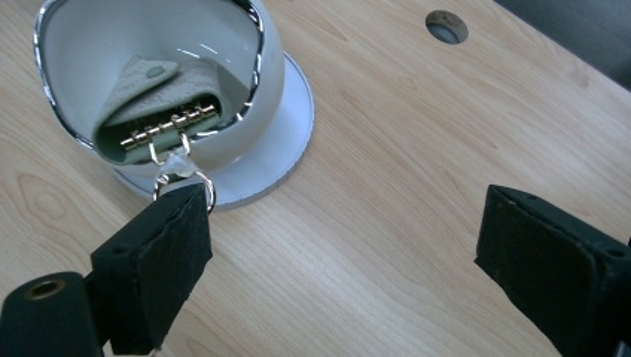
[request] Point to the pale key case. (Use 'NOT_FOUND' if it's out of view.)
[reply] (x=159, y=100)
